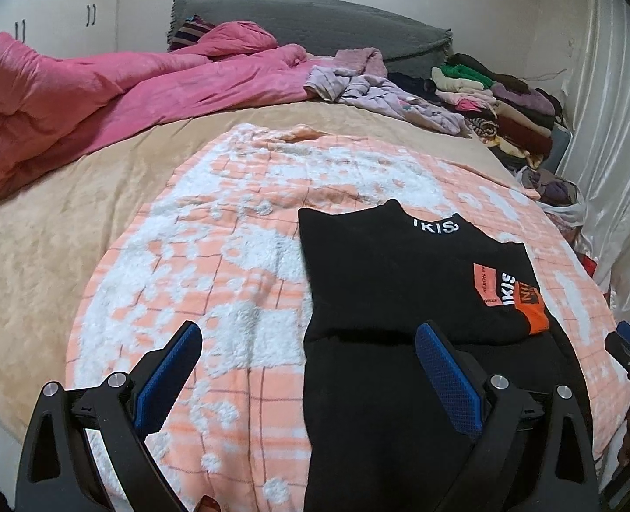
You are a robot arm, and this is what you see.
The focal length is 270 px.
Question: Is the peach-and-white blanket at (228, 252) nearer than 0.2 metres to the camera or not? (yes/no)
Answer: No

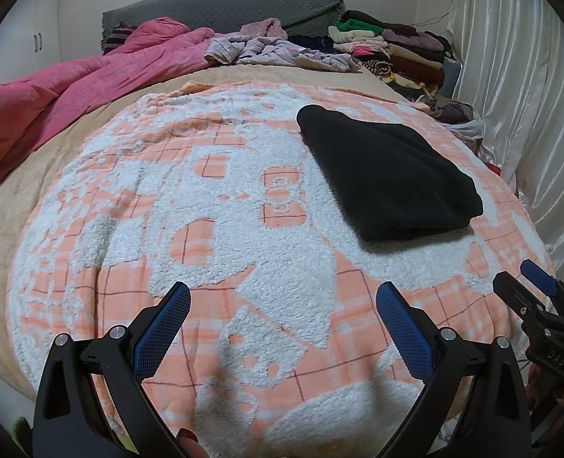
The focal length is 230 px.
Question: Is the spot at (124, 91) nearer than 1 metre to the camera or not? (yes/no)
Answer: Yes

